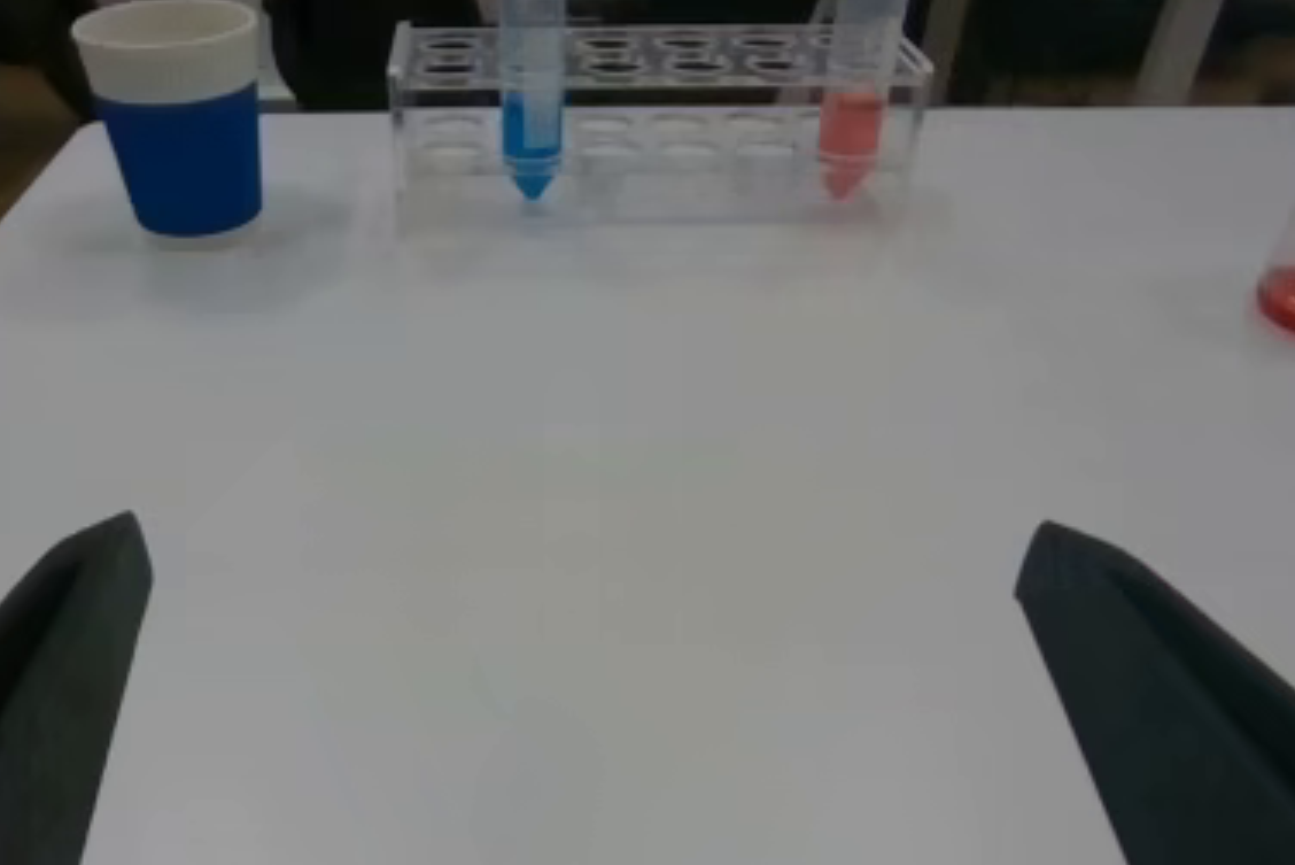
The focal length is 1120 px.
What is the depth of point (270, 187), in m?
0.56
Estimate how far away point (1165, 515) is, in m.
0.36
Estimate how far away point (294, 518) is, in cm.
36.0
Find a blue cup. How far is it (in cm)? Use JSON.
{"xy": [167, 49], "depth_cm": 44.2}
